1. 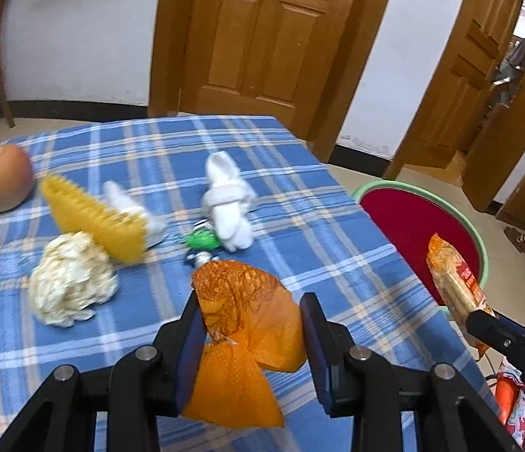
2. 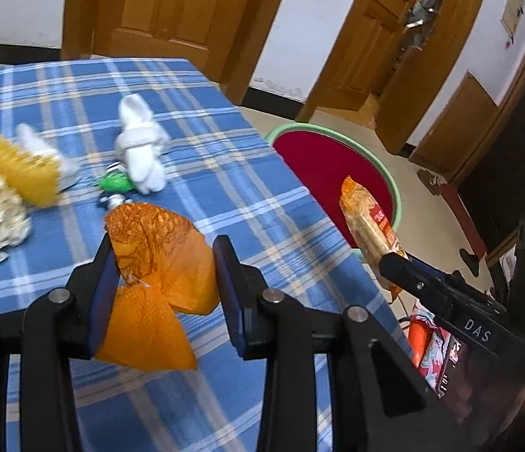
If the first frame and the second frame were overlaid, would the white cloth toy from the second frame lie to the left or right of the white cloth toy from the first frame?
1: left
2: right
1
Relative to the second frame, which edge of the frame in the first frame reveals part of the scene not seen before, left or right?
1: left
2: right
1
